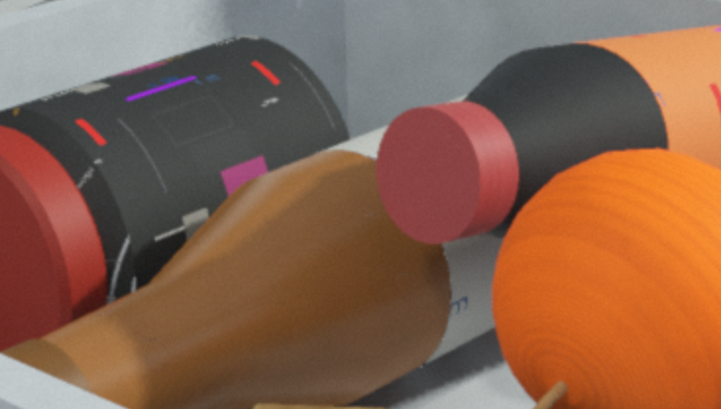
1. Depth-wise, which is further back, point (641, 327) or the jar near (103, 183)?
The jar near (103, 183)
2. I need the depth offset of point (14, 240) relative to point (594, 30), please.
Approx. -117 mm
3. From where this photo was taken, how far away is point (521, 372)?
Approx. 382 mm
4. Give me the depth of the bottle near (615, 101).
Approx. 422 mm
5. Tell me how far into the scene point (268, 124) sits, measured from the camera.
Approx. 495 mm
